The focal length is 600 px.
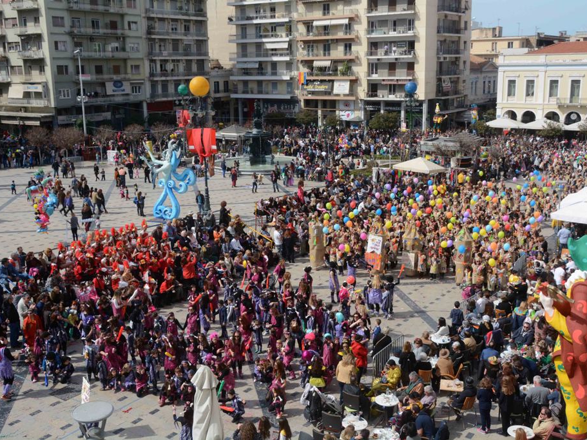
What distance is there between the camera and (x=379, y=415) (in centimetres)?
1107

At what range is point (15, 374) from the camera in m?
13.4

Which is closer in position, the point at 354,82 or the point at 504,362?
the point at 504,362

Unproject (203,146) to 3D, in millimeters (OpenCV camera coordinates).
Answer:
(-3813, -3130, 25778)

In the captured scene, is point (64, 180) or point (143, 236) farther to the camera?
point (64, 180)

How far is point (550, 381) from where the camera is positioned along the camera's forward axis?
10845 millimetres

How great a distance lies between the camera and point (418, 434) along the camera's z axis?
9544 millimetres

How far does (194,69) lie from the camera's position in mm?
64247

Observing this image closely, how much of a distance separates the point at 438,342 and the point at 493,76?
61763 millimetres

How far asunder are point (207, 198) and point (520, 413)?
17156mm

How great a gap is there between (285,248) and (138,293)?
22.2 ft

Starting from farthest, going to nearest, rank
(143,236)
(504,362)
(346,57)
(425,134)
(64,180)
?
(346,57)
(425,134)
(64,180)
(143,236)
(504,362)

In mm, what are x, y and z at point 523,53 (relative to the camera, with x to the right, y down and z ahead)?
(19998, -14508, 51979)

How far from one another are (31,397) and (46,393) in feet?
0.89

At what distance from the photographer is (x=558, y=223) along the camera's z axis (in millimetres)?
22690

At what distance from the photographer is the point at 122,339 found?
12982 millimetres

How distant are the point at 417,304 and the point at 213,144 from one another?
12.6 metres

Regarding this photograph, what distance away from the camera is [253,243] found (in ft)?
68.6

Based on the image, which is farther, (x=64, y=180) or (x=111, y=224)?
(x=64, y=180)

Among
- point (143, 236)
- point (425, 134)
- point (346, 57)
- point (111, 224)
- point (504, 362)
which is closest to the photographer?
point (504, 362)

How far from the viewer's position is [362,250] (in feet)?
65.8

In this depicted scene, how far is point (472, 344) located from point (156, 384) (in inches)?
259

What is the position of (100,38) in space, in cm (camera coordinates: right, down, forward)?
(-1729, -1631, 5452)
